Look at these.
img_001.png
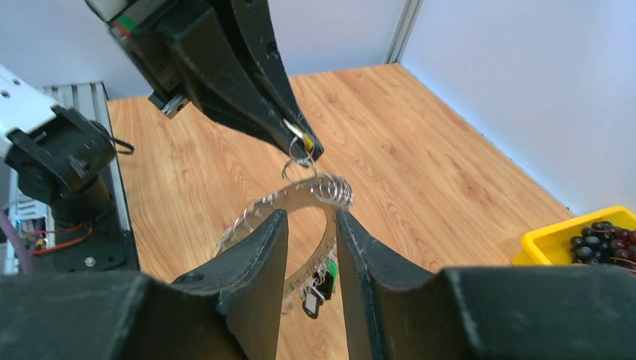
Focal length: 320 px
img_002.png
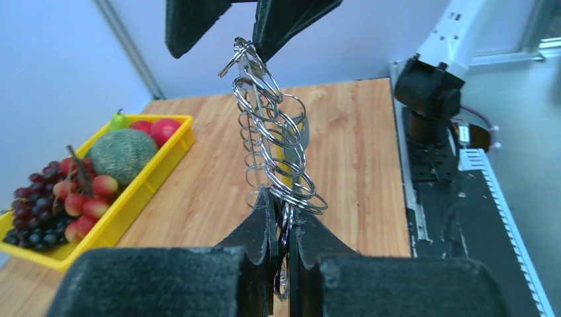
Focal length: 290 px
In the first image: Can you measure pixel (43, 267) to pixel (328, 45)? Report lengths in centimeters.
Approx. 70.0 cm.

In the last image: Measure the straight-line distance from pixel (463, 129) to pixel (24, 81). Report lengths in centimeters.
Approx. 87.4 cm.

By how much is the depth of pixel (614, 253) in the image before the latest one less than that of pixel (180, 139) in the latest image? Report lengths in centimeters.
15.3 cm.

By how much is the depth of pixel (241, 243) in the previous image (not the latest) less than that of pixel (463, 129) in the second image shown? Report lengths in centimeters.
40.7 cm.

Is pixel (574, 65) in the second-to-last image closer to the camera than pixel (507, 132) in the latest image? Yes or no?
No.

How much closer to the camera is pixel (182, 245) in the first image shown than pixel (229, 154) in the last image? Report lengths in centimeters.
18.9 cm.

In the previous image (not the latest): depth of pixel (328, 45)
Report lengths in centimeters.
Approx. 79.4 cm.

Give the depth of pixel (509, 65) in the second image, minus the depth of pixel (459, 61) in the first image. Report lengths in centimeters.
-12.9 cm.

